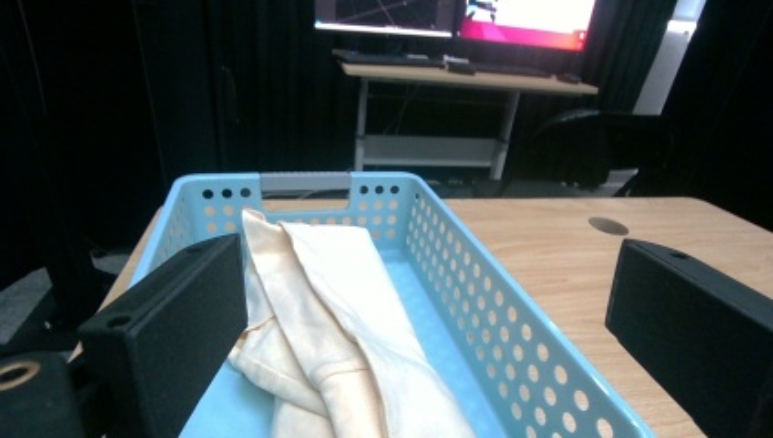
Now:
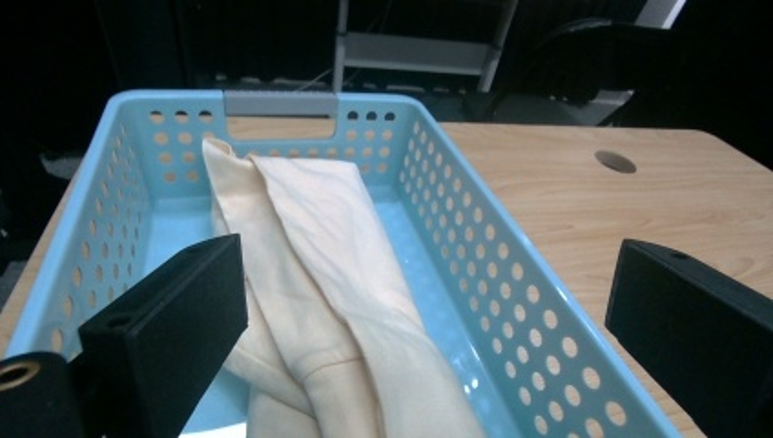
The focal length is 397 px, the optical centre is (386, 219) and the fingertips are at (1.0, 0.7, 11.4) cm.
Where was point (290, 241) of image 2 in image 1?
[311, 283]
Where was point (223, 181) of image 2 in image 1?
[257, 242]
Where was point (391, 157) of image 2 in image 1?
[397, 224]
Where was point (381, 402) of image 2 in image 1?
[384, 401]
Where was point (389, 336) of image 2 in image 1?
[393, 357]
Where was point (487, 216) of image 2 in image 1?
[484, 270]
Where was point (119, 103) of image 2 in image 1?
[181, 183]
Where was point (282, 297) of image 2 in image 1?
[303, 326]
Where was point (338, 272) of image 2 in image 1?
[349, 307]
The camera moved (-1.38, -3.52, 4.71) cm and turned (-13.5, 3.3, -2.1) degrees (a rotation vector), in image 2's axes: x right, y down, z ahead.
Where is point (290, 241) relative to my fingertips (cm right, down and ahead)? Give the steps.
Match in image 1: (311, 283)
Lens distortion: small
With the camera's turn undone = (311, 283) rotated by (13.5, -3.3, 2.1) degrees = (287, 186)
Parallax in y = 186 − 241 = -55 px
Pixels from centre = 186 − 219 = -33 px
Depth = (focal length × move down − pixels from centre × move ahead) / parallax = (397 × (-3.52) − (-33) × 4.71) / (-55) = (-1397.44 − (-155.43)) / (-55) = -1242.01 / (-55) = 22.6 cm
Right of the camera = (x − centre x) × depth / focal length = (290 − 386) × 22.6 / 397 = -5.5 cm
Down from the camera = (y − centre y) × depth / focal length = (241 − 219) × 22.6 / 397 = 1.3 cm
From the fingertips = (right, down, depth) − fingertips = (-5.5, 1.3, 22.6) − (1.0, 0.7, 11.4) = (-6.5, 0.6, 11.2) cm
Between the fingers? no
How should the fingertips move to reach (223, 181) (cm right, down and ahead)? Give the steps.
Match in image 1: (257, 242)
Lens distortion: small
With the camera's turn undone = (257, 242) rotated by (13.5, -3.3, 2.1) degrees = (230, 142)
Parallax in y = 142 − 181 = -39 px
Pixels from centre = 142 − 219 = -77 px
Depth = (focal length × move down − pixels from centre × move ahead) / parallax = (397 × (-3.52) − (-77) × 4.71) / (-39) = (-1397.44 − (-362.67)) / (-39) = -1034.77 / (-39) = 26.5 cm
Right of the camera = (x − centre x) × depth / focal length = (223 − 386) × 26.5 / 397 = -10.9 cm
Down from the camera = (y − centre y) × depth / focal length = (181 − 219) × 26.5 / 397 = -2.5 cm
From the fingertips = (right, down, depth) − fingertips = (-10.9, -2.5, 26.5) − (1.0, 0.7, 11.4) = (-11.9, -3.2, 15.1) cm
Between the fingers? no
